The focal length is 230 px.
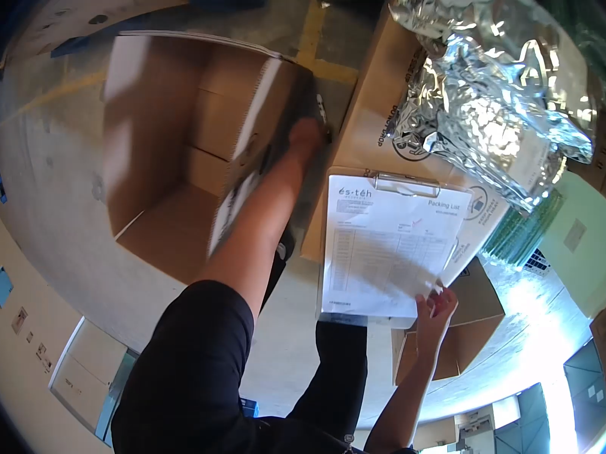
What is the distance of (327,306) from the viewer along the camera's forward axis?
454 millimetres

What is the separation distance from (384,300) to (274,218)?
0.277 m

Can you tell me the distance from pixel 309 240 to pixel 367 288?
145 mm

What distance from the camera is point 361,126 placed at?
269 millimetres

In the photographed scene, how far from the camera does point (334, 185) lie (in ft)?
1.020

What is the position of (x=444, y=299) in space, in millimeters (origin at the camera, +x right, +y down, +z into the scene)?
(280, 145, 385)

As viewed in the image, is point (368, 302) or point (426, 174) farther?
point (368, 302)

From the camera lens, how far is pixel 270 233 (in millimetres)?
294

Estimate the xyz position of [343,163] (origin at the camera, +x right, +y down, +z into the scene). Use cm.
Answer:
(5.4, -8.5, 30.1)

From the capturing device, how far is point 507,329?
3.532 feet

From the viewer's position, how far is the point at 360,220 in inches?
13.19

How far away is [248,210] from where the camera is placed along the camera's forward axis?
0.302 m

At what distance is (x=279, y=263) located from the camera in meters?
0.761

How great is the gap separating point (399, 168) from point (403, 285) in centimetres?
22.2

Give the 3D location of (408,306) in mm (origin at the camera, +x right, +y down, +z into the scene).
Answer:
(214, 162, 421)

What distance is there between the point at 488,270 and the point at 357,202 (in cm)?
98.8

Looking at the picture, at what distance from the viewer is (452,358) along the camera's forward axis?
2.625 ft

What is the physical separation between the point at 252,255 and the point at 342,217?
0.147 m

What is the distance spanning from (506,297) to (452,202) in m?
1.266
